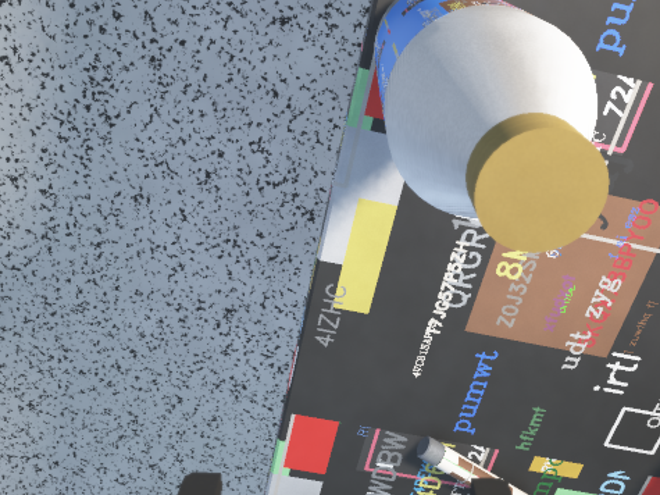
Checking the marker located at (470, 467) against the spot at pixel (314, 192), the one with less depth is the marker located at (470, 467).
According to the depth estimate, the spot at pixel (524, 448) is 43.3 cm from the camera.
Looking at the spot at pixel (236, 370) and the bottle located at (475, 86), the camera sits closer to the bottle located at (475, 86).
